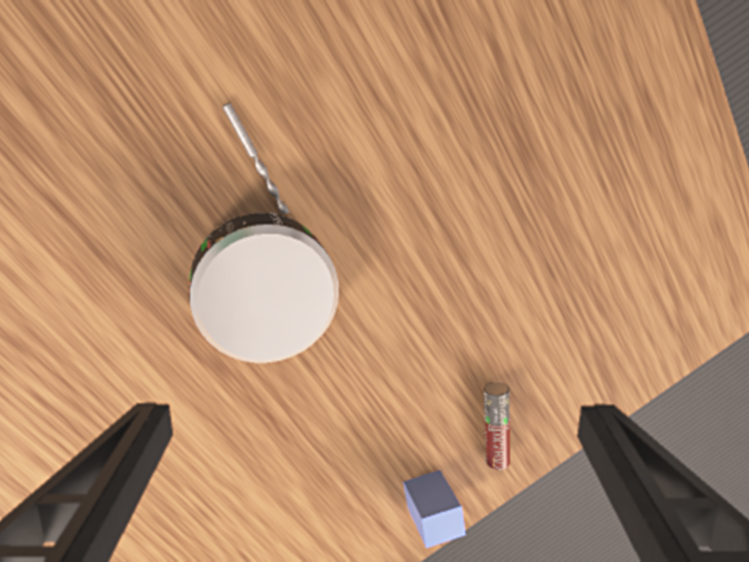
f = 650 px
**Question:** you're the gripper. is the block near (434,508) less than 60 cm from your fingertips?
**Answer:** yes

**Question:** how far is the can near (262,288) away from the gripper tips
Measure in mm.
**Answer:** roughly 265 mm

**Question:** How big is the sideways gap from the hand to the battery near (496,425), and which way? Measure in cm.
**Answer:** My estimate is 9.0 cm to the right.

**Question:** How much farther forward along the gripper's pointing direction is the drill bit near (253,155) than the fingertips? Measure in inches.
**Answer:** Looks like 10.9 in.

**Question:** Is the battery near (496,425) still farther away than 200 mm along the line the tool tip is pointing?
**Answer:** yes

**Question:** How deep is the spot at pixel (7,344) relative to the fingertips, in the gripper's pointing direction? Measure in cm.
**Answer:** Still 24.3 cm.

